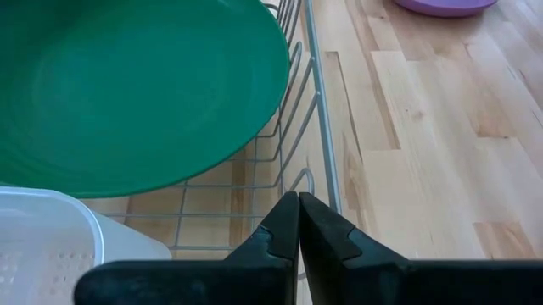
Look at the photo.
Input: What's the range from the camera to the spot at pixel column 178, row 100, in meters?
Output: 0.221 m
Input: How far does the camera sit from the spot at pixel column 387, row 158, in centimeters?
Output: 27.9 cm
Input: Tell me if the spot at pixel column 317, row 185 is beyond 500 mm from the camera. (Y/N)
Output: N
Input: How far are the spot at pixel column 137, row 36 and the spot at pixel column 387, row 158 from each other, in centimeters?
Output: 26.4 cm
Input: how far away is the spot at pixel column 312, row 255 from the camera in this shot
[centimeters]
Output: 8.2 cm
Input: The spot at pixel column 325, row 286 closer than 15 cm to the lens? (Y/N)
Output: Y
